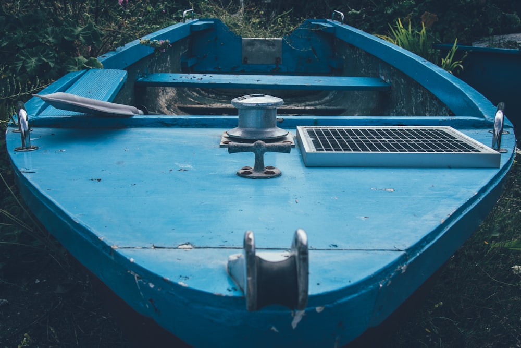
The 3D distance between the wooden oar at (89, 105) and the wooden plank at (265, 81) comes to 118 cm.
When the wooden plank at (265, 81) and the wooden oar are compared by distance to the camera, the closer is the wooden oar.
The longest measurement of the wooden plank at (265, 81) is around 106 cm.
